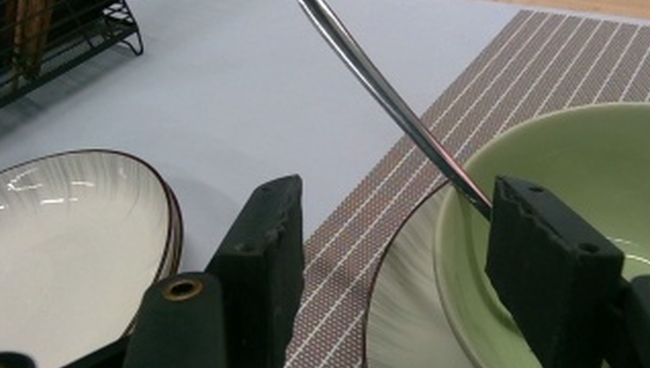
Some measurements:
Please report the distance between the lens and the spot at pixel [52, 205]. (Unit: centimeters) 27.6
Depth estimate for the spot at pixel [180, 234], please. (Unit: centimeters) 21.2
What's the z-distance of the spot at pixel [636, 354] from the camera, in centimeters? 6.0
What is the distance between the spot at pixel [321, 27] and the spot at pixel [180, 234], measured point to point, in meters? 0.122
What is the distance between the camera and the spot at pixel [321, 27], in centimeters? 14.1
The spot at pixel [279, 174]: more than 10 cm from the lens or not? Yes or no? Yes.
